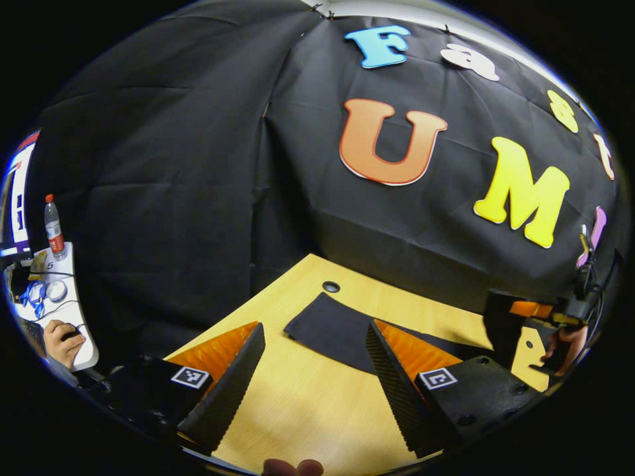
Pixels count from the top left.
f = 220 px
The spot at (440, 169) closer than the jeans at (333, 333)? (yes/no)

no

